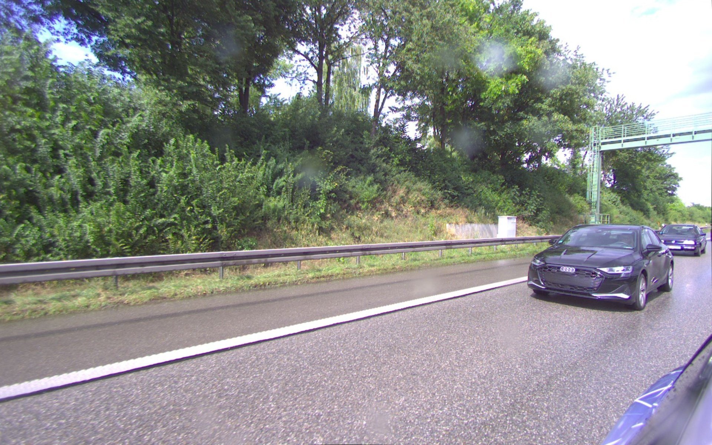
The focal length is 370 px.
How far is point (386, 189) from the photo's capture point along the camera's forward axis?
19.3 m

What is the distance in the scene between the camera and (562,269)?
6571mm

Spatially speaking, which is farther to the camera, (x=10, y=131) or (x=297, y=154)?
(x=297, y=154)

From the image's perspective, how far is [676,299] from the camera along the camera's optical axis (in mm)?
7175

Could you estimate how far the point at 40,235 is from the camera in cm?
820

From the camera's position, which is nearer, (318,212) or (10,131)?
(10,131)

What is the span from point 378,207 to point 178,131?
9.05 meters

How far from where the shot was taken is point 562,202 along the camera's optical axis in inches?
1237

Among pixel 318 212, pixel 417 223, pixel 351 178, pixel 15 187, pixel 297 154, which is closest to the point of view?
pixel 15 187

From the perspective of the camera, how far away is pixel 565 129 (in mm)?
22608

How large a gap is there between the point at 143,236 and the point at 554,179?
37278mm

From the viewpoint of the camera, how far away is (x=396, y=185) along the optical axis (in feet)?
65.3

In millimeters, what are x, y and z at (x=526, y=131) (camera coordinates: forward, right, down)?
(23287, 11060, -5309)

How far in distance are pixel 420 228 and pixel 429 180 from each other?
498 cm

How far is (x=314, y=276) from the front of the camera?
29.3 ft

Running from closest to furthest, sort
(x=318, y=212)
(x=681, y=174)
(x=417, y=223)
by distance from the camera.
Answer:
(x=318, y=212), (x=417, y=223), (x=681, y=174)

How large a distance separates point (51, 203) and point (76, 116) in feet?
8.42

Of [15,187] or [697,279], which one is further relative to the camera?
[697,279]

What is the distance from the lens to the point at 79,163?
29.4 feet

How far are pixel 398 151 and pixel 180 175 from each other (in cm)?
1330

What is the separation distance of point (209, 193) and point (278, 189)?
349 cm

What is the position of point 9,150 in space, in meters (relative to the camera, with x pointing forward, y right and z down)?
(8.32, -7.72, -1.48)

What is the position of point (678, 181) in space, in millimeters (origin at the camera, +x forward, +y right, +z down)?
(59116, 52613, -5672)
